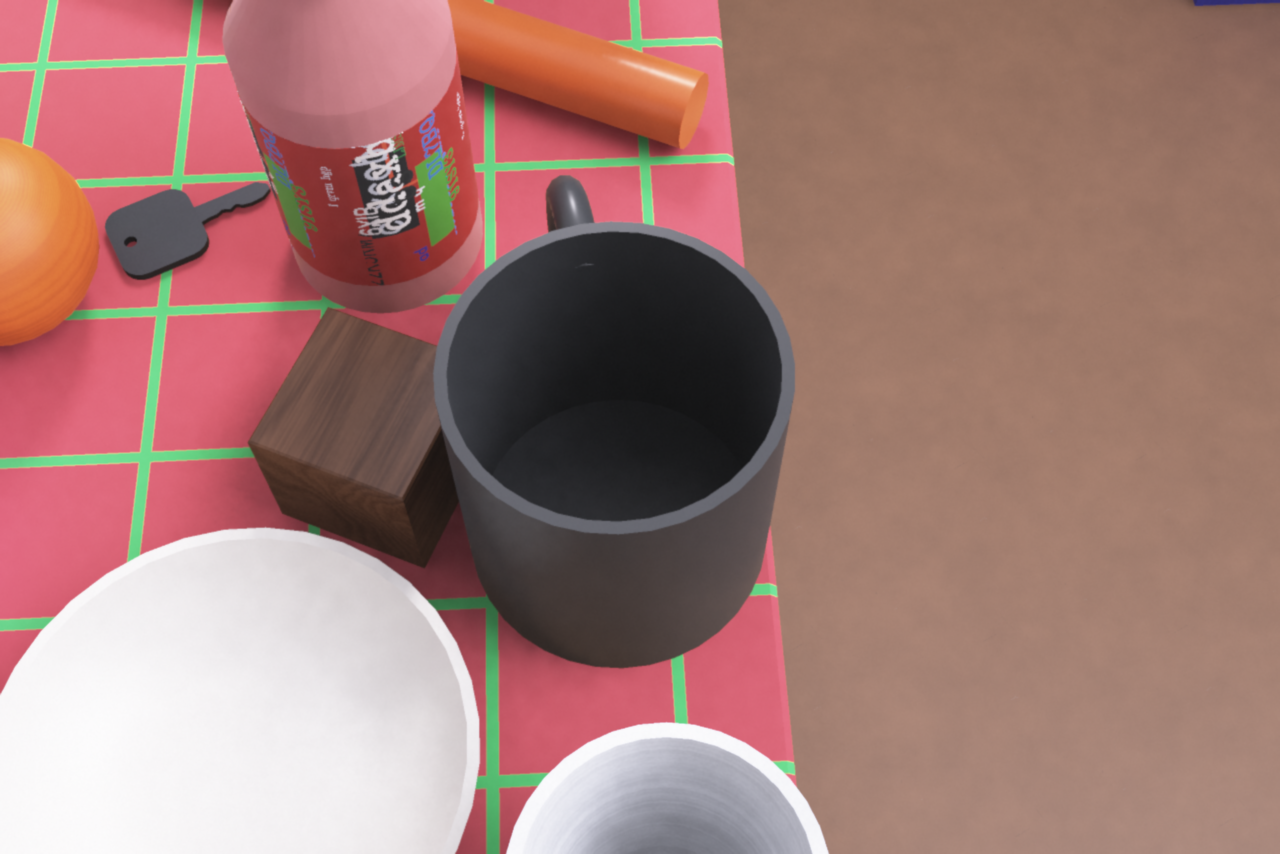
For this image, determine the depth of the key at (170, 228).
46.7 cm.

Let me know the depth of the mug at (617, 431).
43.3 cm.

How far is the block at (360, 439) from me, looking through this camera?
38.6 cm.

What depth does the camera see the point at (711, 259) at?
36.2 cm.

For this image, determine the depth of the point at (324, 602).
39.8 cm.

what depth is the point at (392, 818) at
37.8 cm.

Which is the closer of the two, the point at (16, 131) or the point at (955, 273)?
The point at (16, 131).

From the camera's point of view, which is nearer: the point at (620, 75) or the point at (391, 654)?
The point at (391, 654).

